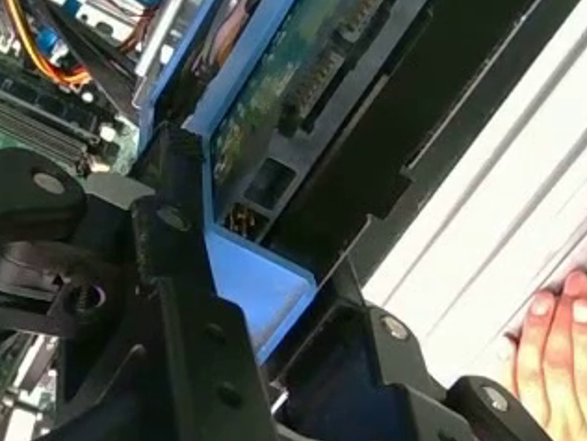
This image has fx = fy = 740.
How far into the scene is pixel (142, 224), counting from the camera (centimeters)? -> 11.4 centimeters.
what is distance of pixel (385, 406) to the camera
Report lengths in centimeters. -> 10.7 centimeters.
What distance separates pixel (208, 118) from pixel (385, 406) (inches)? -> 3.1 inches.
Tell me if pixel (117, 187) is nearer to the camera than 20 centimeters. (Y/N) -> Y.
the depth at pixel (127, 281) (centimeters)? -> 11.0 centimeters.
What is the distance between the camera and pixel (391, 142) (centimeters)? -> 12.8 centimeters.
